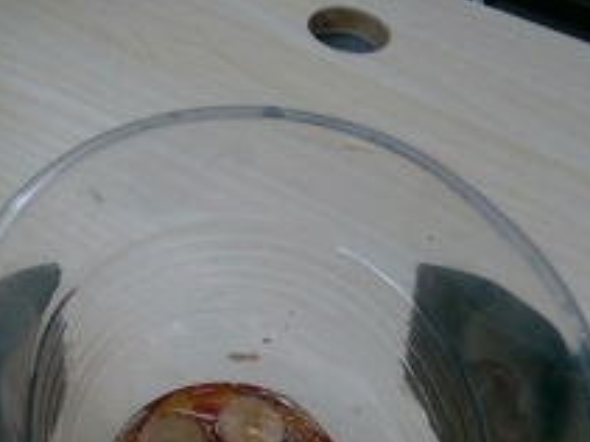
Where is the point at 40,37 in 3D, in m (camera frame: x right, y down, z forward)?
(-0.143, -0.104, 0.330)

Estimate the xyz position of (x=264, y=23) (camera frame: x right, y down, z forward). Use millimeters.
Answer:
(-20, -117, 373)

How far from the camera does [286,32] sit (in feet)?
1.218

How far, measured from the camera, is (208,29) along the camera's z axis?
360mm

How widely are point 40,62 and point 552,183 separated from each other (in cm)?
26.8

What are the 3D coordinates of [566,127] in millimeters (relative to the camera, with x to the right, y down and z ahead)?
(141, -49, 357)

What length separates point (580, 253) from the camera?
29.6 cm

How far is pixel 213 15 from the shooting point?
37.1 centimetres

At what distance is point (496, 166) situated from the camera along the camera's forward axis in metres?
0.325

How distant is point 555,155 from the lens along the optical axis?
0.339 meters

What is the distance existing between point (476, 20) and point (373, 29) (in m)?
0.066

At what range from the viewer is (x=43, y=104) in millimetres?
295

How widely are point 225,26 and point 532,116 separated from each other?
0.581 ft

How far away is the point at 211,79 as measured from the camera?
331mm

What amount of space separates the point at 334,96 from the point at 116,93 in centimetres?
11.6

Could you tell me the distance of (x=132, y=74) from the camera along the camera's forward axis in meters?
0.322
